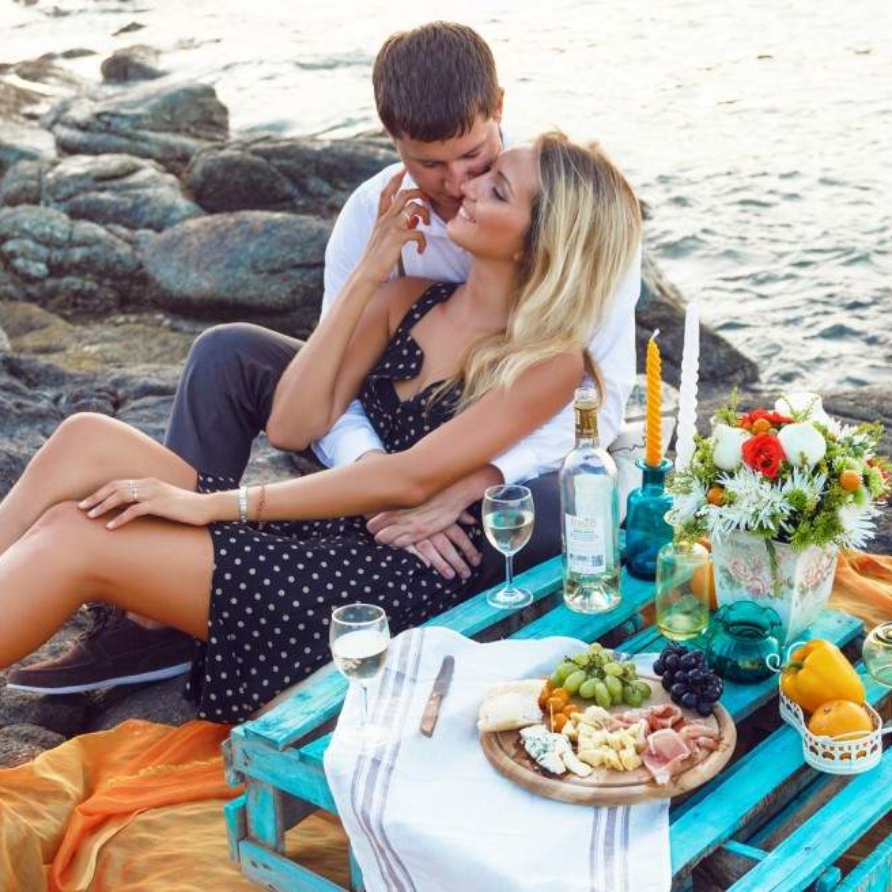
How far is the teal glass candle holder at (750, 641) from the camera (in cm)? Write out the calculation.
Edges: (745, 599), (745, 684)
Actual size ≈ 18.6 cm
Apparent size = 684 − 599 = 85 px
Focal length ≈ 1440 px
Distance = focal length × actual size / apparent size = 1440 × 18.6 / 85 = 315.1 cm
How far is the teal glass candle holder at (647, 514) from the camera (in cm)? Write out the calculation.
Edges: (649, 465), (647, 581)
Actual size ≈ 29.7 cm
Apparent size = √((649 − 647)² + (581 − 465)²) = 116 px
Distance = focal length × actual size / apparent size = 1440 × 29.7 / 116 = 368.7 cm
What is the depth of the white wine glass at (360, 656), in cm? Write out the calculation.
Edges: (358, 603), (358, 695)
Actual size ≈ 19.3 cm
Apparent size = 695 − 603 = 92 px
Distance = focal length × actual size / apparent size = 1440 × 19.3 / 92 = 302.1 cm
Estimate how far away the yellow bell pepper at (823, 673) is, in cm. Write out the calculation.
Edges: (779, 689), (856, 671)
Actual size ≈ 16.2 cm
Apparent size = √((856 − 779)² + (689 − 671)²) = 79 px
Distance = focal length × actual size / apparent size = 1440 × 16.2 / 79 = 295.3 cm
